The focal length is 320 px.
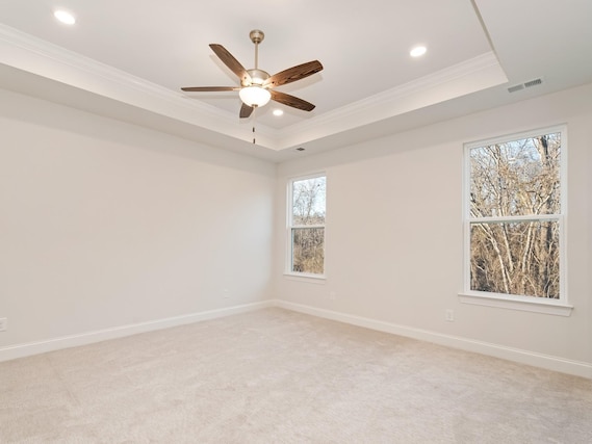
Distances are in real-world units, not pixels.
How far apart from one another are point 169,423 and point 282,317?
115 inches

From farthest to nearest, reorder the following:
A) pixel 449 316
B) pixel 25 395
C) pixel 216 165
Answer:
pixel 216 165, pixel 449 316, pixel 25 395

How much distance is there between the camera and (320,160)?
209 inches

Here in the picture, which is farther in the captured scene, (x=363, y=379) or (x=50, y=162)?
(x=50, y=162)

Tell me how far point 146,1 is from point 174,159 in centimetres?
235

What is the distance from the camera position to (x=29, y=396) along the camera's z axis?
2.44m

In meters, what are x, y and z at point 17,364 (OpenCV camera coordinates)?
(-2.66, 1.36, 3.07)

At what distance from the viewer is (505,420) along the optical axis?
2155 millimetres

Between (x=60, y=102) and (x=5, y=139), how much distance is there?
0.67m

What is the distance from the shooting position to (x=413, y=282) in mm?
4033

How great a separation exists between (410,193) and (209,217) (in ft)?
9.77

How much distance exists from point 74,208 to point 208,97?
2.05 m

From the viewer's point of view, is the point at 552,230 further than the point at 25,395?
Yes

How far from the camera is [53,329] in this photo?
3501 mm

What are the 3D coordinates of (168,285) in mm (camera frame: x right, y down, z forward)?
(-1783, 886, 4467)

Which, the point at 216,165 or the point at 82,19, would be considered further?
the point at 216,165

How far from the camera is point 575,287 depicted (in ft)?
9.61

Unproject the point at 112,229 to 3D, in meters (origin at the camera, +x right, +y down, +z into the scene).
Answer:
(-2.28, 0.09, 3.99)

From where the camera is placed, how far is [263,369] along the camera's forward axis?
2.98 meters

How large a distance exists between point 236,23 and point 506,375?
3898mm

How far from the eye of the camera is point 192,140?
15.7ft

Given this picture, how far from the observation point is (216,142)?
490 centimetres

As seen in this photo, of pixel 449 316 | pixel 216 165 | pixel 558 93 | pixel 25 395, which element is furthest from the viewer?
pixel 216 165
